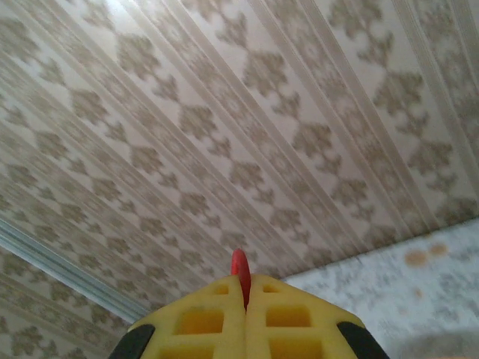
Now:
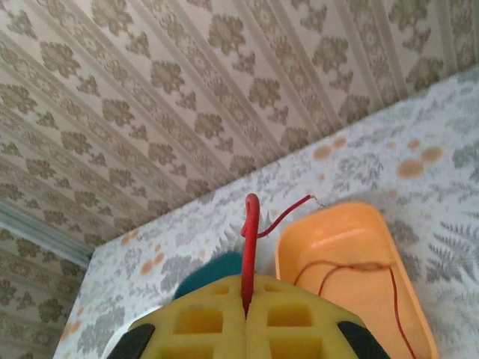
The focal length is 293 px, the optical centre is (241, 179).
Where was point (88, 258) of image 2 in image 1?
hidden
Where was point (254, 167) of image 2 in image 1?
[331, 259]
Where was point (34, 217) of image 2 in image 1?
[107, 284]
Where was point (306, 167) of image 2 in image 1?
[395, 274]
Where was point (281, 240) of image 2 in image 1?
out of view
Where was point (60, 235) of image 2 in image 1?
[128, 301]
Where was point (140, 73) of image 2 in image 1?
[219, 172]
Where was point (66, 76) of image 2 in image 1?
[150, 172]
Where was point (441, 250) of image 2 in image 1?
out of view
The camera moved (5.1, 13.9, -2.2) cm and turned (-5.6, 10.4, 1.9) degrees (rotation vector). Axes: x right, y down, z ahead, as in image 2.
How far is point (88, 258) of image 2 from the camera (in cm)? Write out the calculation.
Same point in image 1: hidden, so can't triangulate
Estimated depth ~ 95.7 cm
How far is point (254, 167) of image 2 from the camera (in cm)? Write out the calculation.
Same point in image 1: (331, 259)
Lens distortion: small
With the camera's turn undone = (331, 259) rotated by (5.6, -10.4, -1.9) degrees = (276, 224)
Shift in y = 224 - 167 = 57 px
Pixels from centre = 224 - 179 = 45 px
Depth = (focal length * move down - pixels from centre * move ahead) / shift = (293 * 13.9 - 45 * (-2.2)) / 57 = (4072.7 - (-99)) / 57 = 4171.7 / 57 = 73.2 cm
